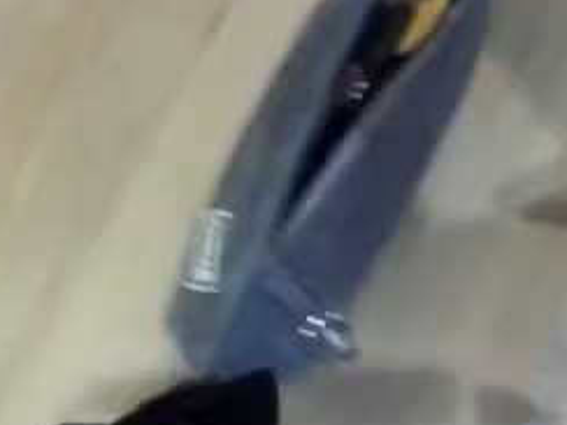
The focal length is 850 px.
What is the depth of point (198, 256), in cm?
38.3
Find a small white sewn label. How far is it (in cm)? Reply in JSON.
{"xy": [203, 272], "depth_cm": 37.6}
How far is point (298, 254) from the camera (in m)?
0.332
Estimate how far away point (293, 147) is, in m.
0.336
